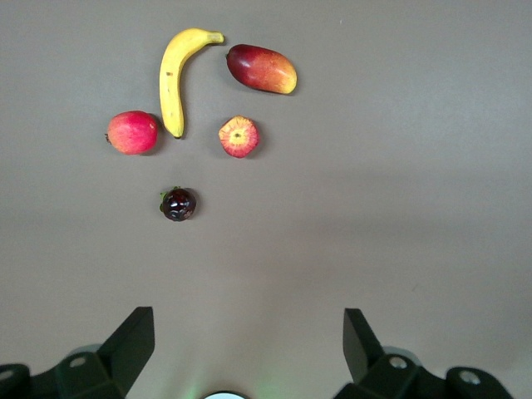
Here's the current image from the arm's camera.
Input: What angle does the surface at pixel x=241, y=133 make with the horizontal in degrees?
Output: 6
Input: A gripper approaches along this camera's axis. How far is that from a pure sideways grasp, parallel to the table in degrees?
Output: 78
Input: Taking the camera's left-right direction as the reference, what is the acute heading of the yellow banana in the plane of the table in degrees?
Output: 64
